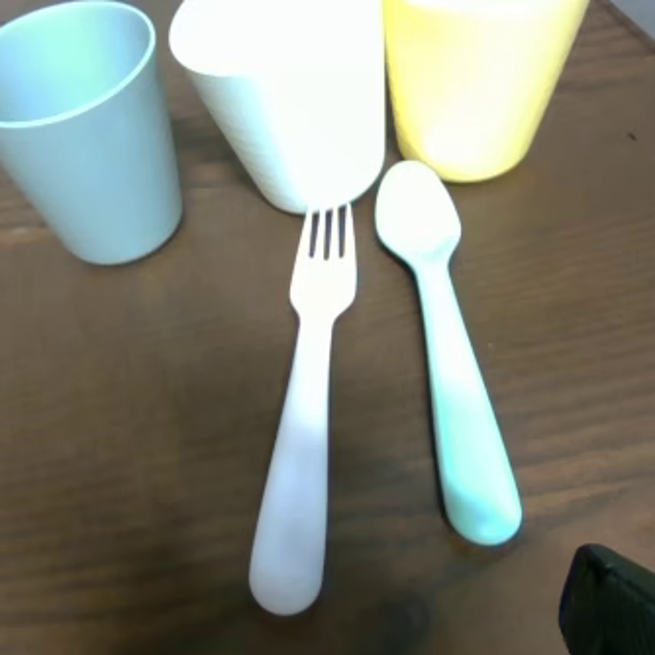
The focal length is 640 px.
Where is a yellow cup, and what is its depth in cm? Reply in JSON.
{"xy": [473, 50], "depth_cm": 21.7}
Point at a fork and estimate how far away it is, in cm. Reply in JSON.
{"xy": [291, 536], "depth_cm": 19.2}
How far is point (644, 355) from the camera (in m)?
0.22
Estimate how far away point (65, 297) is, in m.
0.28
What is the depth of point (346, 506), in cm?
20.4
